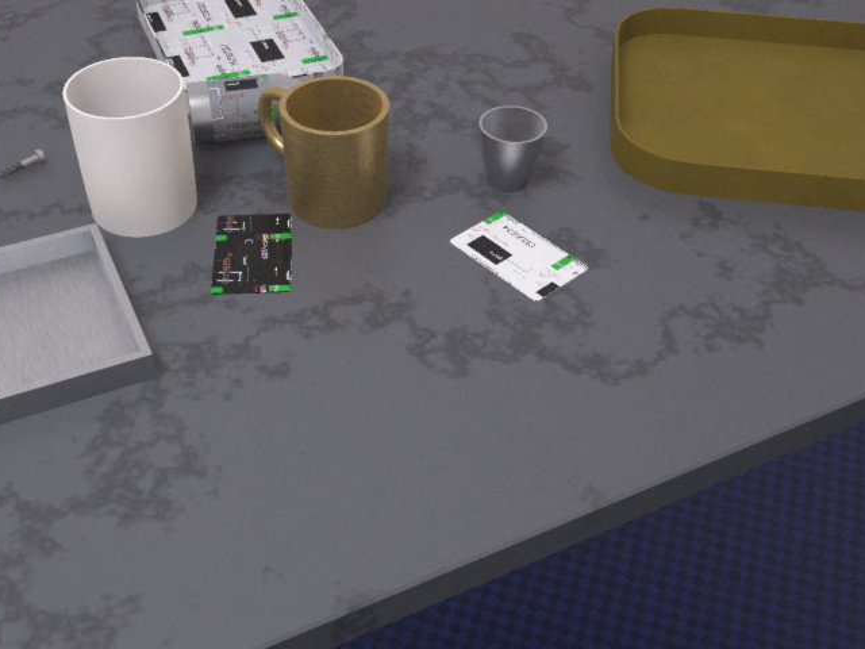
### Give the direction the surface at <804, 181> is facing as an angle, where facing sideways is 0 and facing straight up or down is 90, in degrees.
1 degree

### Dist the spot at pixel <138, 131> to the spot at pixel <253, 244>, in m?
0.112 m

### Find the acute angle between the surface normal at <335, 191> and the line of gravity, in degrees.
88 degrees

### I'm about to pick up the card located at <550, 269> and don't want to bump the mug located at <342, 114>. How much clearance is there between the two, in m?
0.060 m

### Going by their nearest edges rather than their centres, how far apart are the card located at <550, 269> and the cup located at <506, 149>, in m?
0.024 m

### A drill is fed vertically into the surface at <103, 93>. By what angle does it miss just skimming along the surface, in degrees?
0 degrees

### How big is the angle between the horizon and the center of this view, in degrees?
43 degrees

